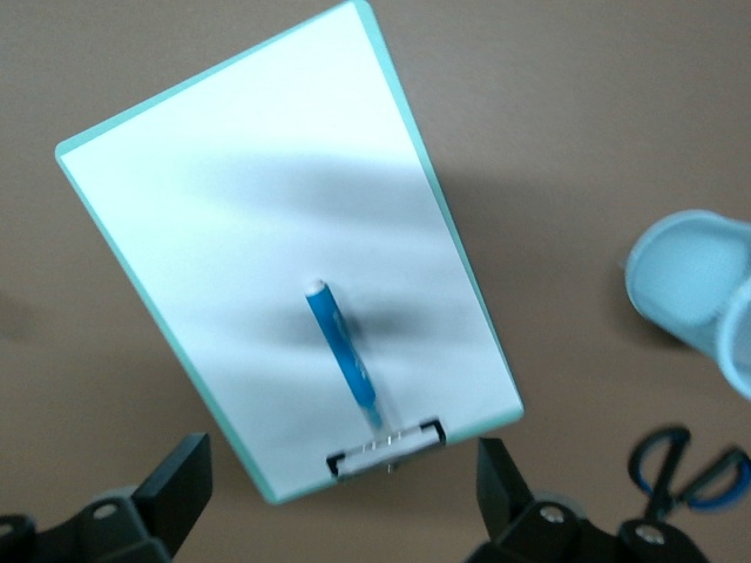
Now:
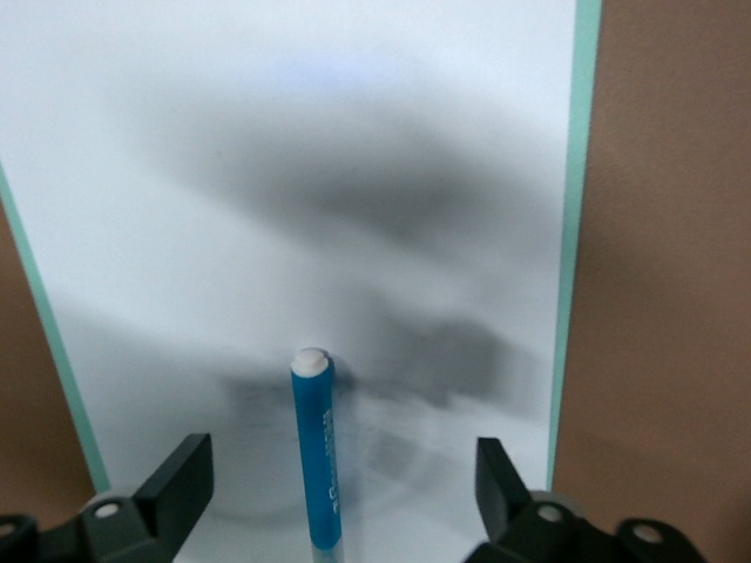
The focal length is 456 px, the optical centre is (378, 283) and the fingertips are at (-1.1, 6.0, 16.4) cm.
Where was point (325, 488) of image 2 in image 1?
[352, 363]
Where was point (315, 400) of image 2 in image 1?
[325, 309]
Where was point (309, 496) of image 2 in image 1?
[345, 373]
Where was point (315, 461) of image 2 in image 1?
[339, 347]
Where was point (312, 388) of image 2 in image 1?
[320, 302]
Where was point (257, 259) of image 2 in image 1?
[267, 241]
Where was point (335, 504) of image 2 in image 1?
[363, 373]
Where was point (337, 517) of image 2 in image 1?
[367, 381]
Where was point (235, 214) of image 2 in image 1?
[249, 219]
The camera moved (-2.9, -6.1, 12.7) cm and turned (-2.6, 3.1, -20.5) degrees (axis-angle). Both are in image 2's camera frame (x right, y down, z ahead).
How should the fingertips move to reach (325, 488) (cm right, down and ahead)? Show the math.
Match in image 1: (352, 363)
Lens distortion: small
With the camera's turn undone = (352, 363) rotated by (2.6, -3.1, 20.5) degrees = (305, 324)
Parallax in y = 324 − 488 = -164 px
Pixels from centre = 324 − 283 = 41 px
Depth = (focal length × move down − pixels from centre × move ahead) / parallax = (456 × (-6.1) − 41 × 12.7) / (-164) = (-2781.6 − 520.7) / (-164) = -3302.3 / (-164) = 20.1 cm
Right of the camera = (x − centre x) × depth / focal length = (325 − 378) × 20.1 / 456 = -2.3 cm
Down from the camera = (y − centre y) × depth / focal length = (488 − 283) × 20.1 / 456 = 9.0 cm
Offset = (right, down, depth) − fingertips = (-2.3, 9.0, 20.1) − (-1.1, 6.0, 16.4) = (-1.2, 3.0, 3.7) cm
Is that point where the fingertips would close? no
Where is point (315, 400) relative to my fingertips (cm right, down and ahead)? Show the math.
Match in image 1: (325, 309)
Lens distortion: small
With the camera's turn undone = (325, 309) rotated by (2.6, -3.1, 20.5) degrees = (298, 264)
Parallax in y = 264 − 400 = -136 px
Pixels from centre = 264 − 283 = -19 px
Depth = (focal length × move down − pixels from centre × move ahead) / parallax = (456 × (-6.1) − (-19) × 12.7) / (-136) = (-2781.6 − (-241.3)) / (-136) = -2540.3 / (-136) = 18.7 cm
Right of the camera = (x − centre x) × depth / focal length = (315 − 378) × 18.7 / 456 = -2.6 cm
Down from the camera = (y − centre y) × depth / focal length = (400 − 283) × 18.7 / 456 = 4.8 cm
Offset = (right, down, depth) − fingertips = (-2.6, 4.8, 18.7) − (-1.1, 6.0, 16.4) = (-1.5, -1.2, 2.3) cm
Is that point where the fingertips would close? no
